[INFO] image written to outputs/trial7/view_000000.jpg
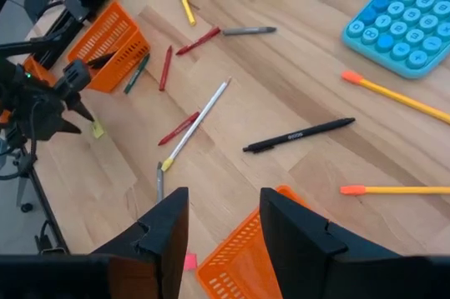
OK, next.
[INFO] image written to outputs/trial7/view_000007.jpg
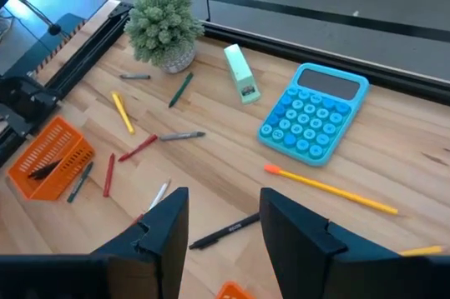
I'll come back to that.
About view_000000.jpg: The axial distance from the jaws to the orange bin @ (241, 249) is 190 millimetres.
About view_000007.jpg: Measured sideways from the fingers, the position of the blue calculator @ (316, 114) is 158 millimetres right.
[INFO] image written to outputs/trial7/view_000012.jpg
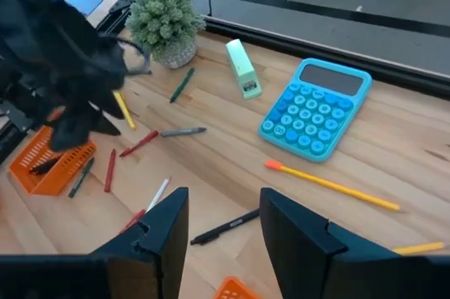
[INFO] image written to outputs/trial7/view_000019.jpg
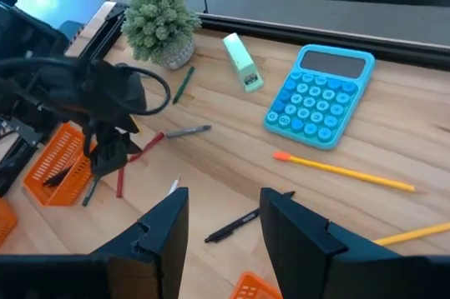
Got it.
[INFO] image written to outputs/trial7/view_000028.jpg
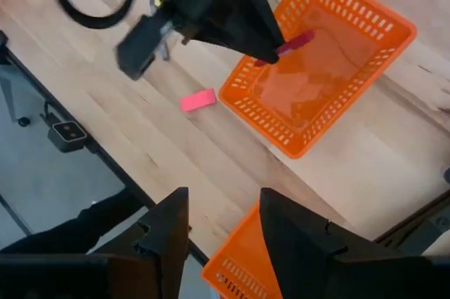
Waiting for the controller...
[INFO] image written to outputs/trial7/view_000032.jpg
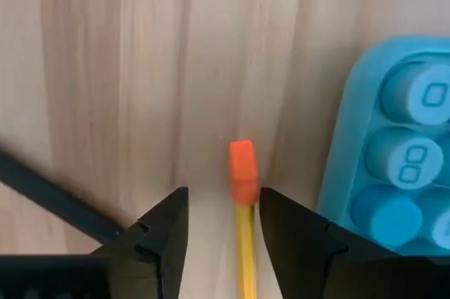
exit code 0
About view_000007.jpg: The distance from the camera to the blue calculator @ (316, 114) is 393 millimetres.
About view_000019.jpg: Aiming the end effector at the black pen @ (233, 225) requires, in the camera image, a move down.
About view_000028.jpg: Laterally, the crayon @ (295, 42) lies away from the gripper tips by 97 millimetres right.
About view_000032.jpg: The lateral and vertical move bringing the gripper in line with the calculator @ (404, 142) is 49 millimetres right and 31 millimetres up.
